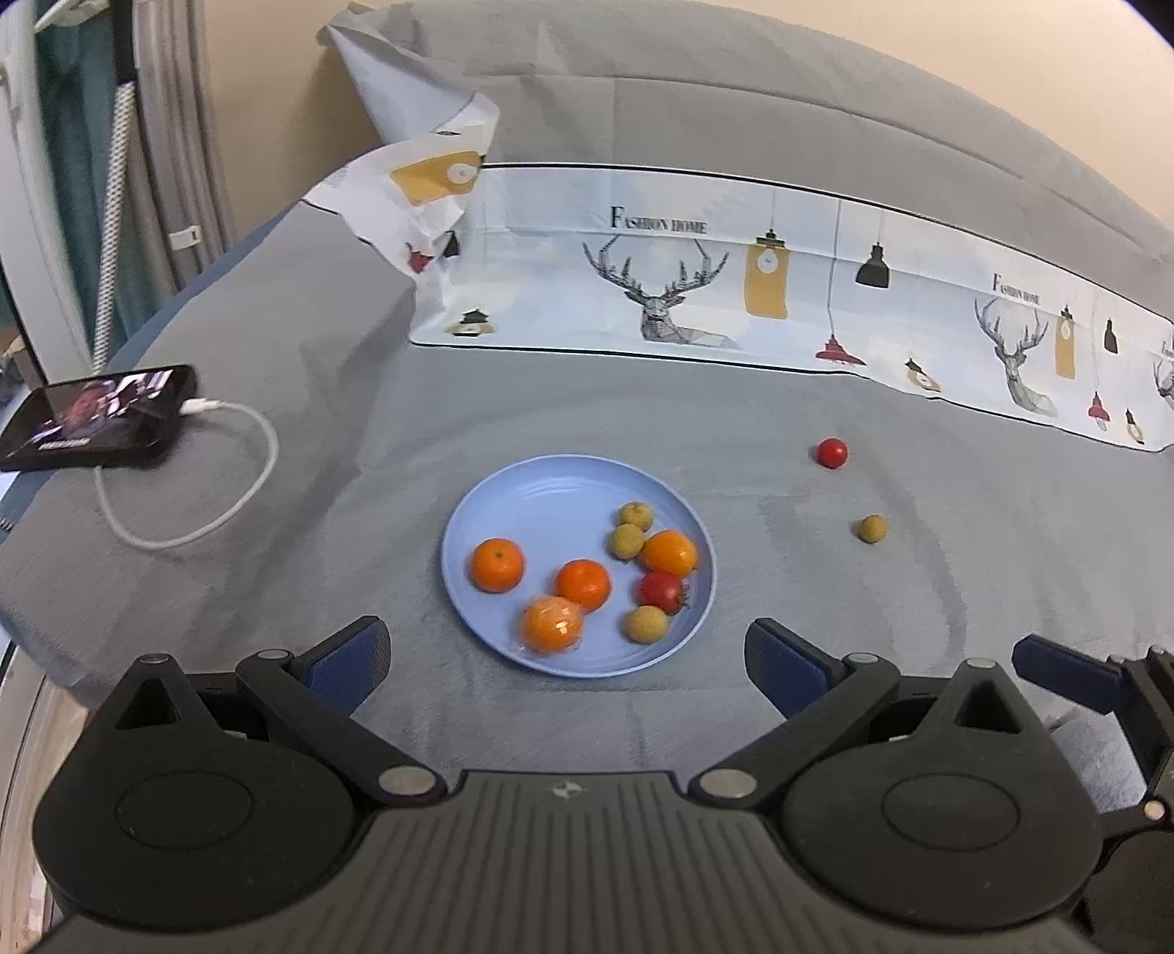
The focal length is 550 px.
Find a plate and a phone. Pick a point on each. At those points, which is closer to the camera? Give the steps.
Plate: pixel (556, 505), depth ≈ 44.1 cm
Phone: pixel (111, 419), depth ≈ 23.3 cm
Depths: 23.3 < 44.1
Answer: phone
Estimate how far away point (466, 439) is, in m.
0.50
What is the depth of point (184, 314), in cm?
31.7
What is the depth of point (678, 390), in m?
0.57
